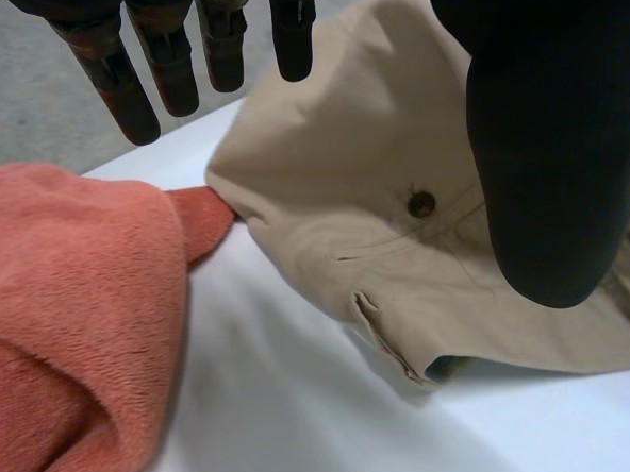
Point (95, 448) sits seventeen centimetres from the camera.
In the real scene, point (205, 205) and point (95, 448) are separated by seventeen centimetres, point to point.
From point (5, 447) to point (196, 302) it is eleven centimetres.
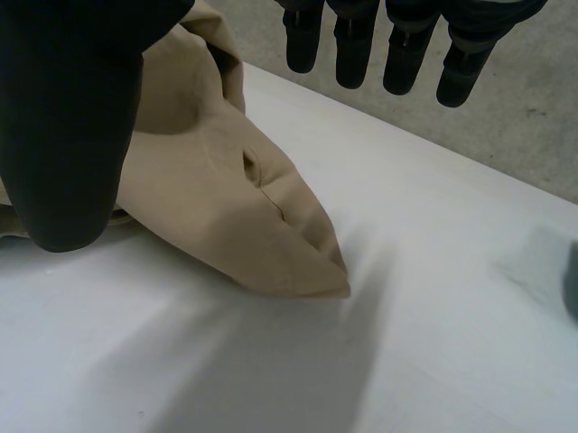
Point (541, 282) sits thirty-two centimetres from the camera.
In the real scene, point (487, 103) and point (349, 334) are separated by fifty-six centimetres, point to point.
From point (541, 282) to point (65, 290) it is thirty-seven centimetres.
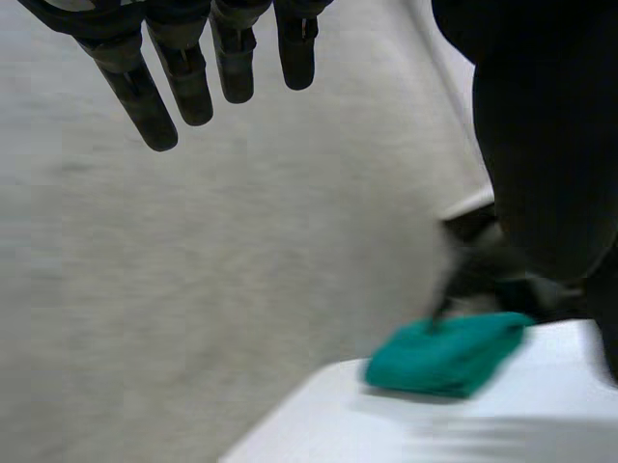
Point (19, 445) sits forty-eight centimetres from the camera.
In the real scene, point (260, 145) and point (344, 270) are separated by forty centimetres, point to point.
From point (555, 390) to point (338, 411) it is thirty-two centimetres.
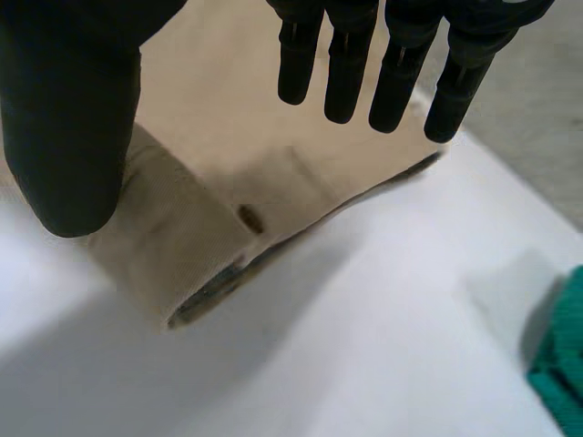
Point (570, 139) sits fifty-two centimetres from the camera.
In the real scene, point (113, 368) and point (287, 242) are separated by twelve centimetres, point to point.
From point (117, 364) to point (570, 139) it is sixty-four centimetres.
